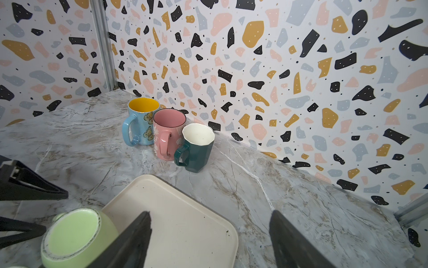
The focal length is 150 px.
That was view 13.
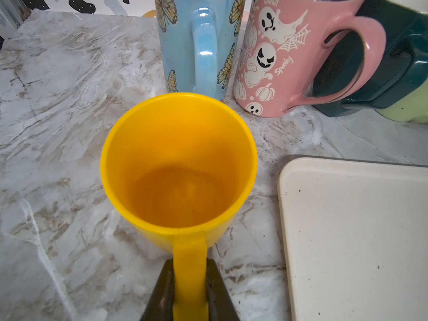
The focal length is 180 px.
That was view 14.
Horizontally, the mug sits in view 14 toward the right.
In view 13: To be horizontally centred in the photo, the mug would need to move right.
